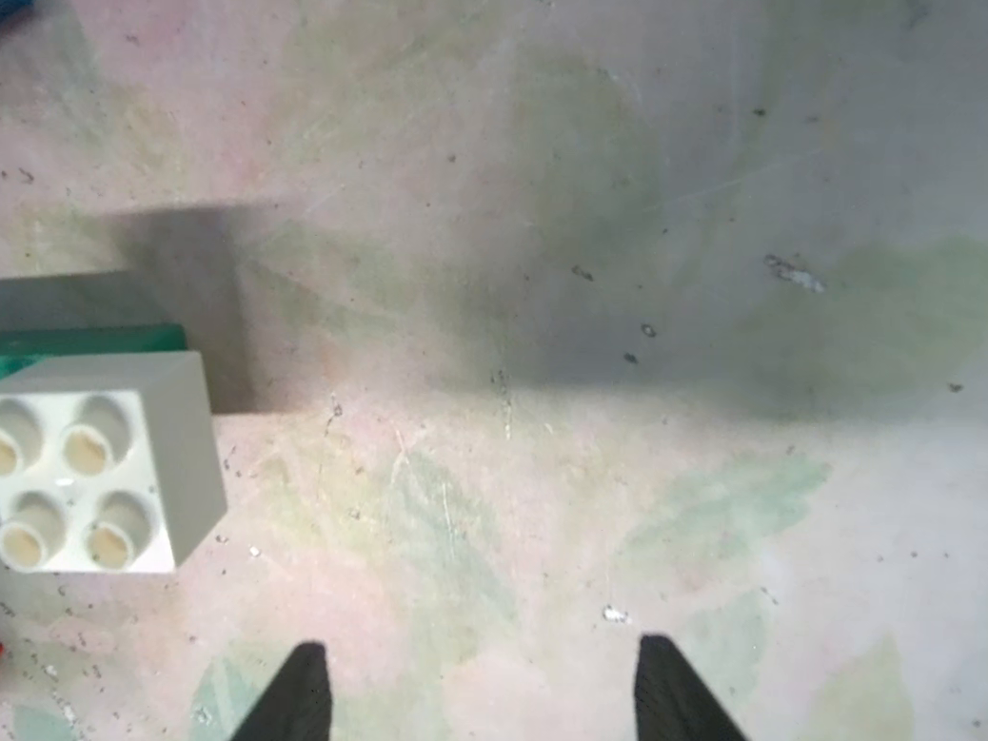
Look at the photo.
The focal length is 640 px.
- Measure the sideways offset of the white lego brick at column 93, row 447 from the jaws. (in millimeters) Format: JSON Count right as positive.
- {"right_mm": -62}
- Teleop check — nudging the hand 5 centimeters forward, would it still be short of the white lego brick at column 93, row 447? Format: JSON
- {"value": false}
